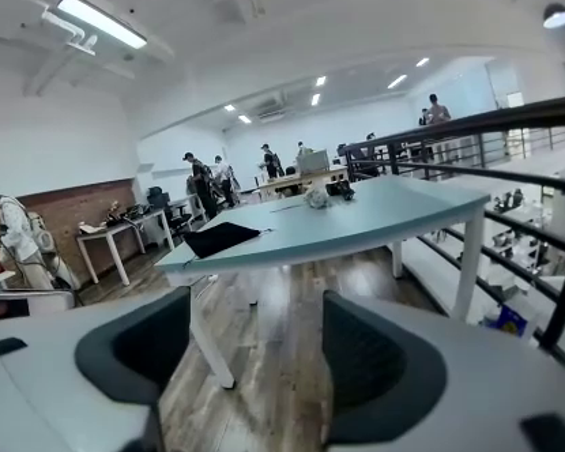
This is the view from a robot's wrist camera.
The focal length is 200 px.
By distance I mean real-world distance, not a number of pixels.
Give me the direct distance from pixel [257, 283] to pixel [132, 75].
=> ~13.3 feet
What's the depth to pixel [257, 283]?
=> ~6.0 feet
Does pixel [161, 139] appear deeper in the image than pixel [331, 34]? Write 1 for yes and 0 for no.
=> 1
Estimate the distance from the camera to pixel [132, 75].
=> ~8.1 feet
the depth at pixel [139, 290]?
=> ~6.5 feet
If I'm looking through this camera, how far away is pixel [313, 139]?
=> ~17.5 feet
